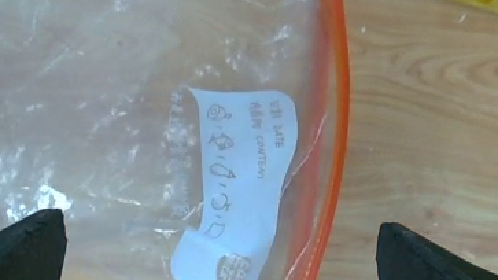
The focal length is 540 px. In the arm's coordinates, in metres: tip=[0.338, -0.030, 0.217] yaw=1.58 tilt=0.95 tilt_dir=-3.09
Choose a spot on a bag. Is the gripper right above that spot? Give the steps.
Bag: at (140, 80)
Spot straight below the gripper: (235, 216)
Gap right in the picture ≈ -0.067 m
Gap up in the picture ≈ 0.087 m
Picture right, in the arm's axes = (cos(yaw), sin(yaw)) = (cos(1.58), sin(1.58)) = (-0.009, 1.000)
Picture up, in the arm's axes = (-sin(yaw), cos(yaw)) = (-1.000, -0.009)
Move = gap right × picture right + gap up × picture up = -0.067 × (-0.009, 1.000) + 0.087 × (-1.000, -0.009) = (-0.086, -0.068) m
Goal = tip + move = (0.338, -0.030) + (-0.086, -0.068) = (0.252, -0.098) m
Distance to move = √((-0.086)² + (-0.068)²) = 0.110 m
Lined up (within 0.02 m)? 0.110 ≥ 0.02, so no
